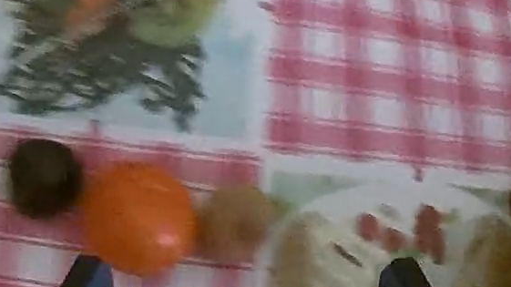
To be in the horizontal centre of the wrist-camera image, the dark fruit at column 45, row 176 would need to be nudged to the right.
direction to move the brown fruit at column 235, row 220 to reach the dark fruit at column 45, row 176, left or right: left
Looking at the image, the dark fruit at column 45, row 176 is positioned relative to the brown fruit at column 235, row 220 in this vertical direction: up.
